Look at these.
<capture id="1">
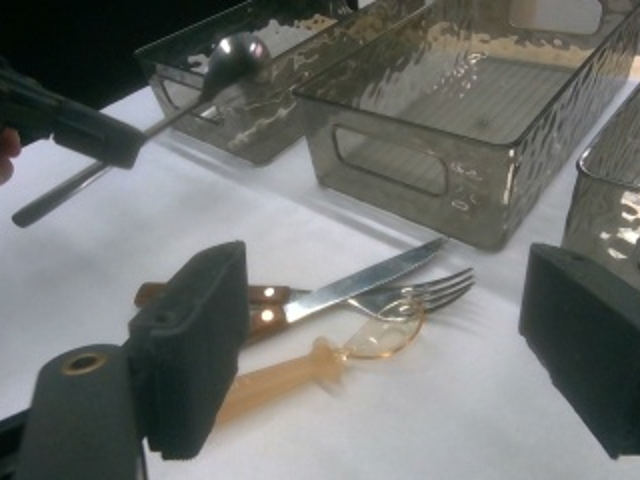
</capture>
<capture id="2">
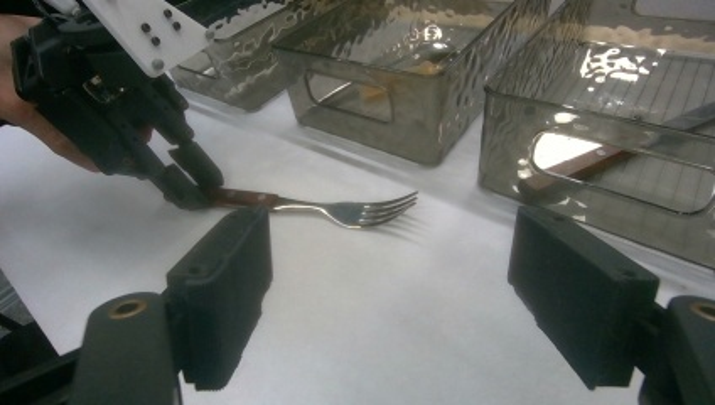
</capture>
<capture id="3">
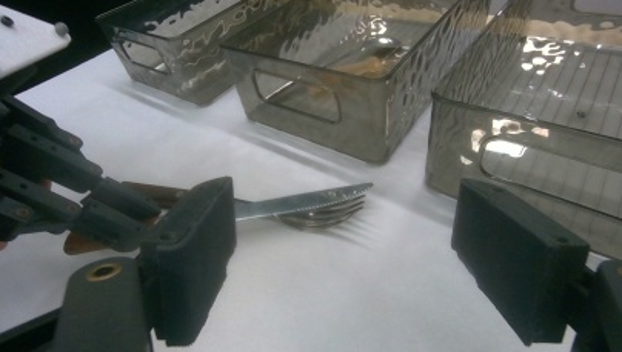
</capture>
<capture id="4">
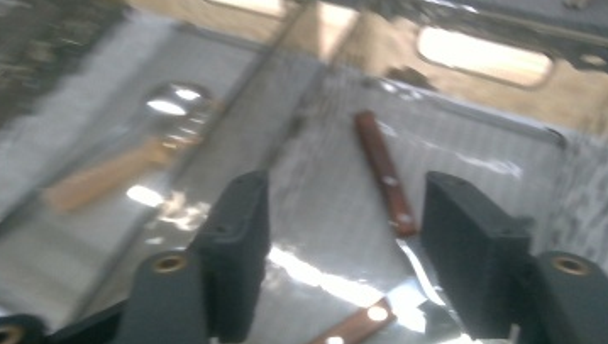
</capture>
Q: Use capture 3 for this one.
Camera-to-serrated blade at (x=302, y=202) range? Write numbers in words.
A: Twenty-three centimetres.
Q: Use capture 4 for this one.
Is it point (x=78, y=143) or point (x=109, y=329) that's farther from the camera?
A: Point (x=78, y=143).
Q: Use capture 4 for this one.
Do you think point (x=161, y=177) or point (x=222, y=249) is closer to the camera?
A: Point (x=222, y=249).
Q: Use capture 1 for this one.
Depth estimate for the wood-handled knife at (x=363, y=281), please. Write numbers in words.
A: Twenty-five centimetres.
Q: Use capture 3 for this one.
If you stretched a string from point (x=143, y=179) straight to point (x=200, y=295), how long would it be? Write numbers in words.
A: Twenty-five centimetres.
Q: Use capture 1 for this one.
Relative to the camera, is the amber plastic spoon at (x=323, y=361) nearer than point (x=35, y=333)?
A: Yep.
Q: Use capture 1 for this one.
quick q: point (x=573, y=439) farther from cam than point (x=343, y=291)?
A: Nope.
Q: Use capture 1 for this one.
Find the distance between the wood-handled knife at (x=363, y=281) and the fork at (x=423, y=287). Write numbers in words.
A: Three centimetres.
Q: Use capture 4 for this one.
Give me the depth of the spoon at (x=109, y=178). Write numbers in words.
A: Twenty-five centimetres.
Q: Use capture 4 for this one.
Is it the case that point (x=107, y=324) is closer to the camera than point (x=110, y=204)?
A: Yep.
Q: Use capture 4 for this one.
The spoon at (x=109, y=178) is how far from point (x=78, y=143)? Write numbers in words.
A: Six centimetres.
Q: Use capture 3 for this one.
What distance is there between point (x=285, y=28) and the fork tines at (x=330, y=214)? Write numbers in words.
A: Twenty centimetres.
